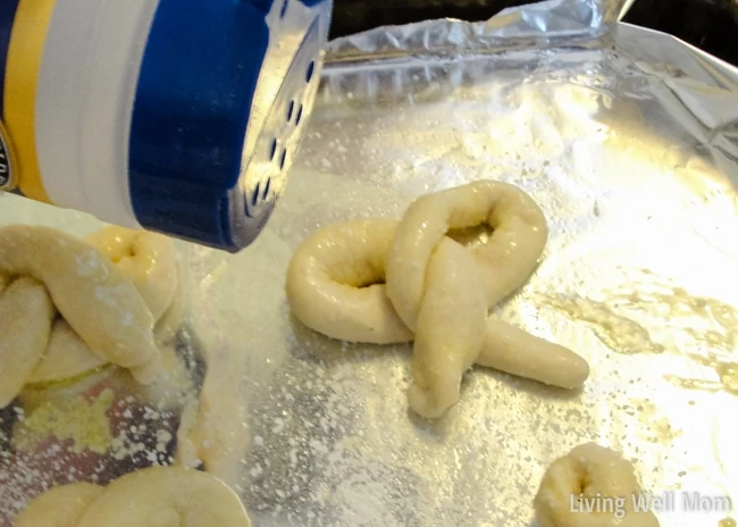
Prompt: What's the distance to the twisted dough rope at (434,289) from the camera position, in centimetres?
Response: Approx. 36.2cm.

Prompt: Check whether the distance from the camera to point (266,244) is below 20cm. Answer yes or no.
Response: No.

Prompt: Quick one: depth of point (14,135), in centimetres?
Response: Approx. 27.5cm.

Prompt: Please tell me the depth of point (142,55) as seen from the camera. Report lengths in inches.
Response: Approx. 10.5in.

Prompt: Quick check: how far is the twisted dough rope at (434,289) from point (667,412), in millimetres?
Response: Approx. 91mm.

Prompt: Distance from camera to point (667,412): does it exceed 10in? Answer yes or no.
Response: Yes.

